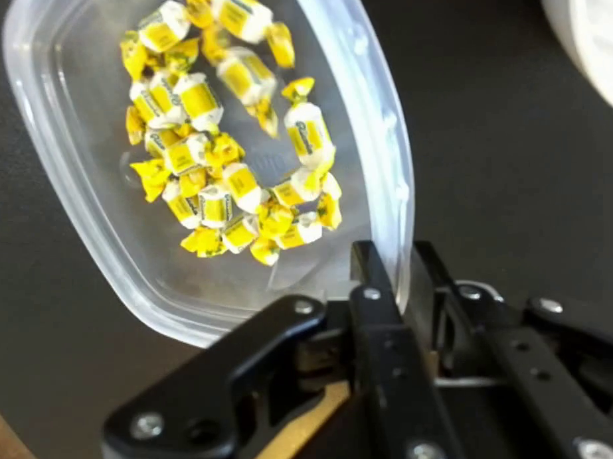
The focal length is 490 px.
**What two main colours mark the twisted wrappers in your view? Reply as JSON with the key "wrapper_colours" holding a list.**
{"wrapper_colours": ["yellow", "white"]}

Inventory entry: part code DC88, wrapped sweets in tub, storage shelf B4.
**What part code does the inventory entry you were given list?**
DC88

**Looking at this photo, is pixel 33,306 farther from the camera than pixel 444,329? Answer yes or no.**
yes

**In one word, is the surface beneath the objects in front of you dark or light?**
Dark

**Need depth of the candies at 198,101 from the camera.**
about 208 mm

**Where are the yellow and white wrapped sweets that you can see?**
In the clear plastic container

**the depth at pixel 393,170?**
about 161 mm

